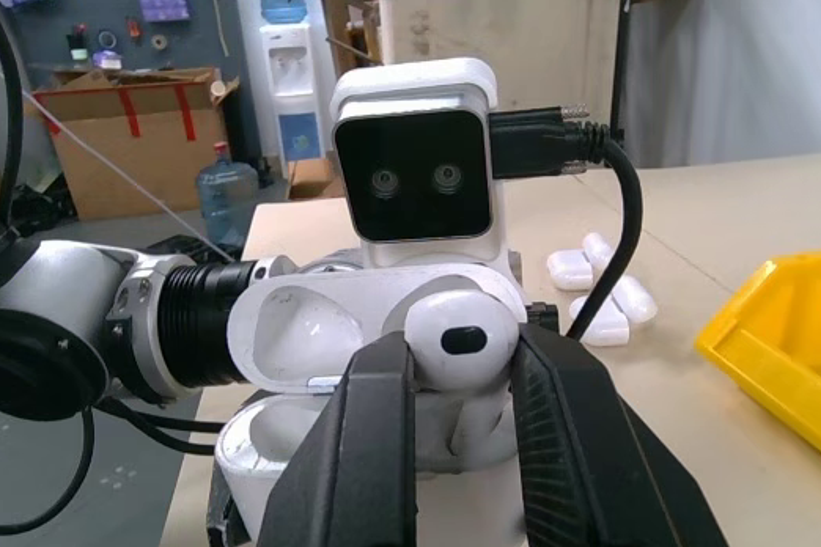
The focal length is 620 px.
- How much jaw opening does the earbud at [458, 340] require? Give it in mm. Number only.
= 18
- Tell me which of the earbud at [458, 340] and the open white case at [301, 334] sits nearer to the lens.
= earbud
